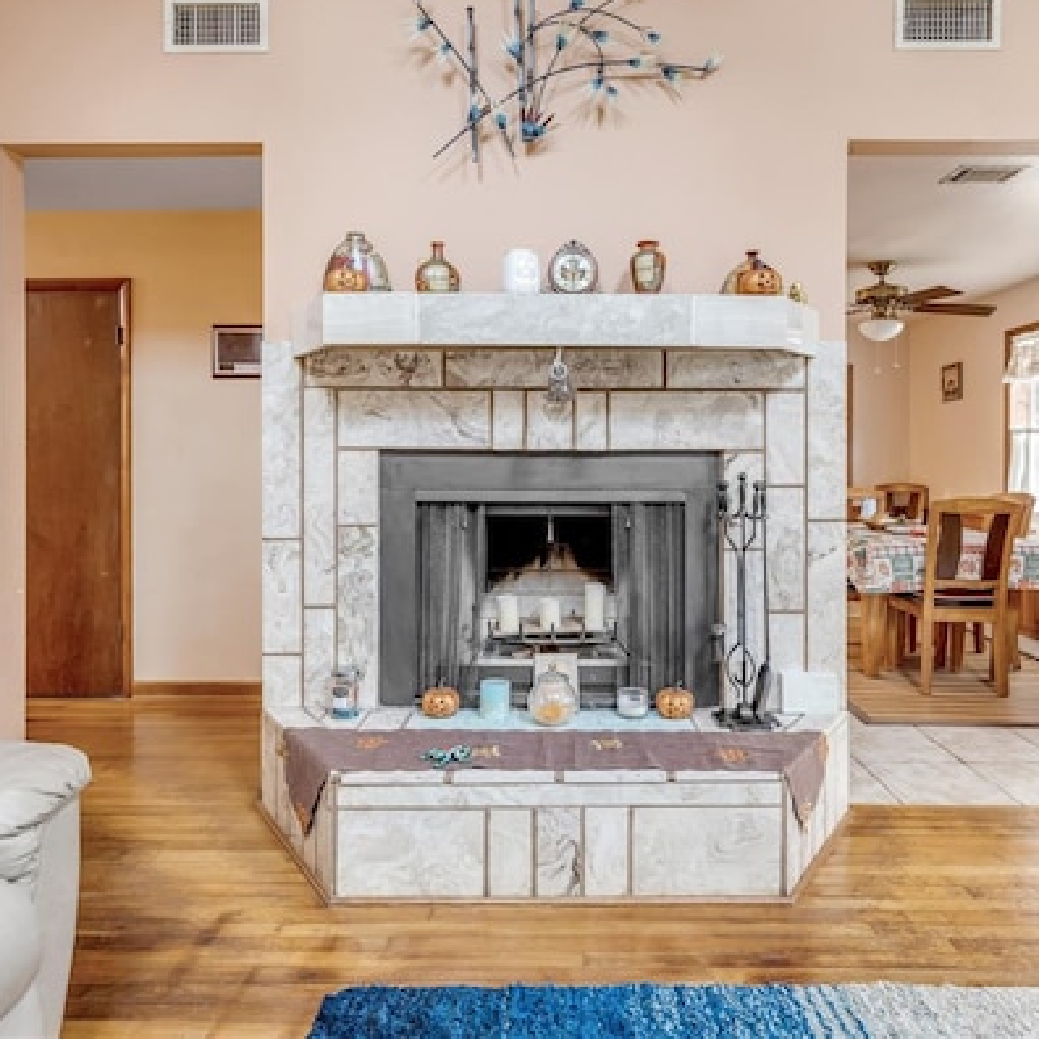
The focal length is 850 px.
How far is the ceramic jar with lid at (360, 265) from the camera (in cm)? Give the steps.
Edge pixels: (321, 285), (391, 285)
Real size: about 20.2 cm
Apparent size = 391 - 321 = 70 px
Depth = focal length * real size / apparent size = 850 * 20.2 / 70 = 245.3 cm
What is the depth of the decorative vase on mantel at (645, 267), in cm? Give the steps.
Edge pixels: (648, 239), (648, 294)
Real size: about 16.2 cm
Apparent size = 294 - 239 = 55 px
Depth = focal length * real size / apparent size = 850 * 16.2 / 55 = 250.4 cm
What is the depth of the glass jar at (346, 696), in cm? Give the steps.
Edge pixels: (344, 666), (344, 720)
Real size: about 16.2 cm
Apparent size = 720 - 666 = 54 px
Depth = focal length * real size / apparent size = 850 * 16.2 / 54 = 255.0 cm
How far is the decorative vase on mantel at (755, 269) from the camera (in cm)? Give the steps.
Edge pixels: (721, 284), (783, 284)
Real size: about 18.0 cm
Apparent size = 783 - 721 = 62 px
Depth = focal length * real size / apparent size = 850 * 18.0 / 62 = 246.8 cm
